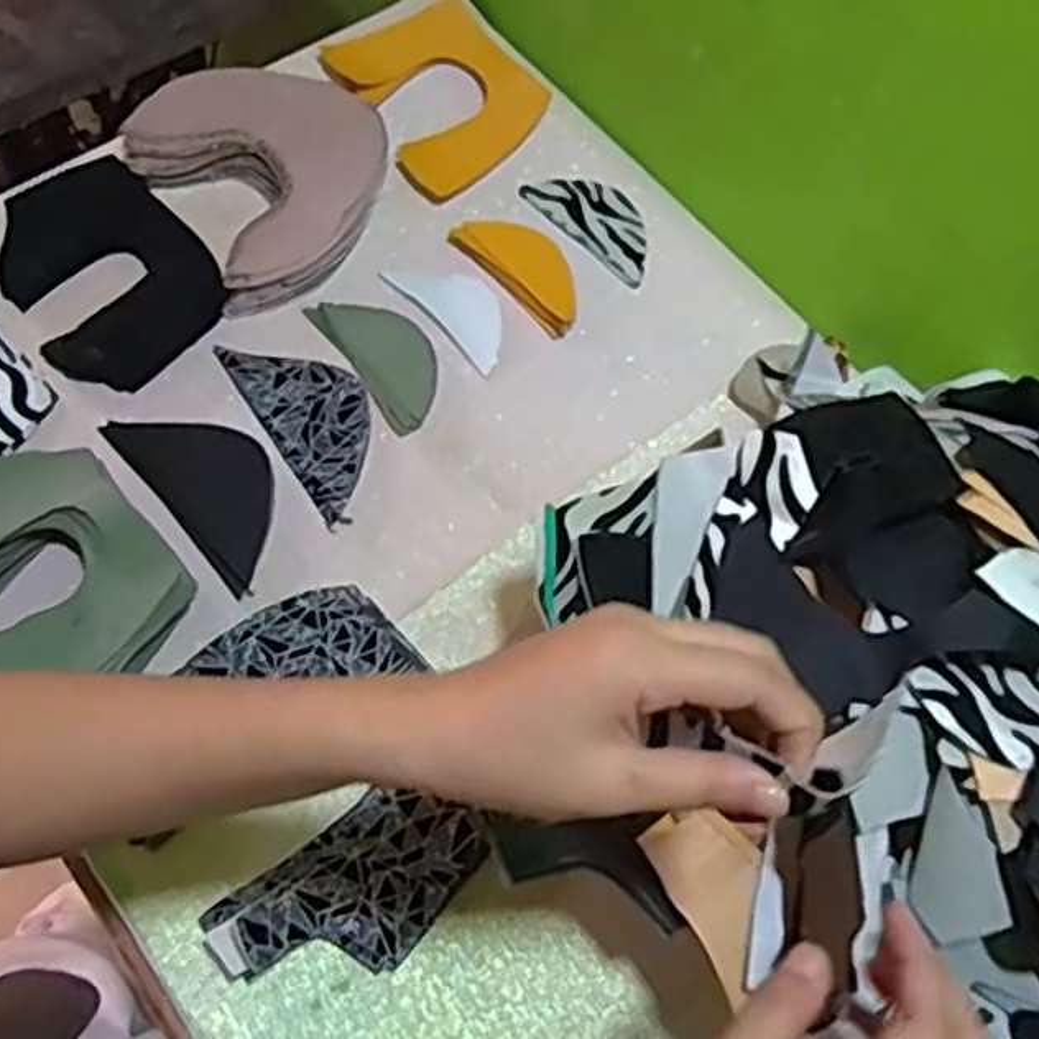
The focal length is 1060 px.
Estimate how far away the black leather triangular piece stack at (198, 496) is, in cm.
68.0
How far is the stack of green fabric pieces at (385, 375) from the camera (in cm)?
72.2
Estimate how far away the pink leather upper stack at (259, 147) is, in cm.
76.8
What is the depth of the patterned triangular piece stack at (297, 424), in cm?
70.8
